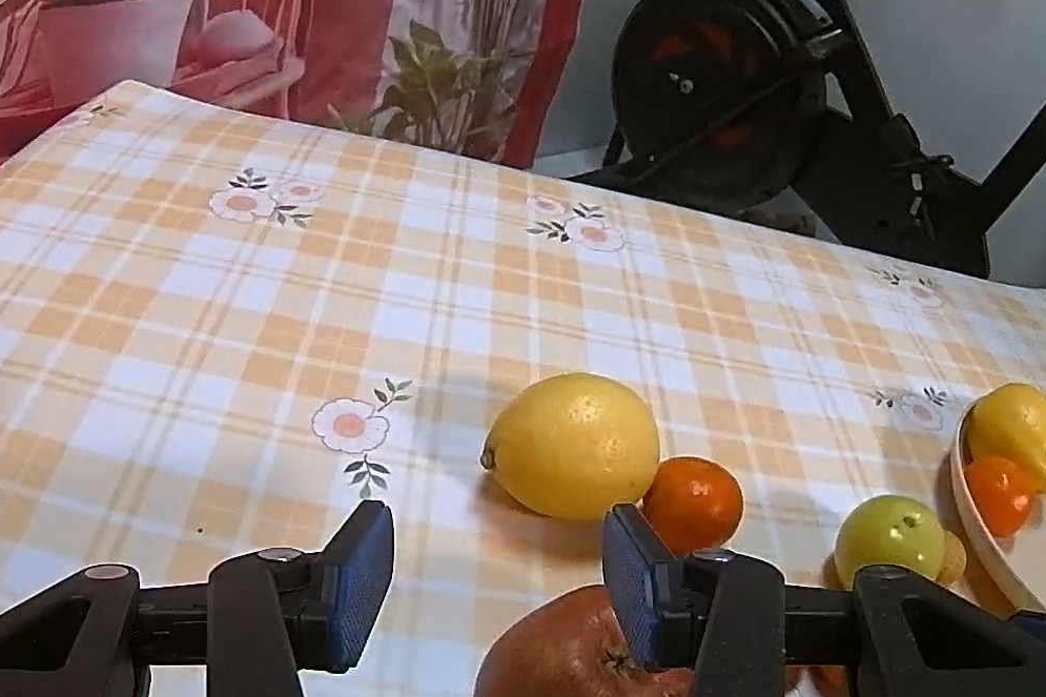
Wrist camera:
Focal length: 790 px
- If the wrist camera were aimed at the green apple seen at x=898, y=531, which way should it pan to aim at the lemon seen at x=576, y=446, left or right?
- Left.
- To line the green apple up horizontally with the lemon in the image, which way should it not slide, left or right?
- Right.
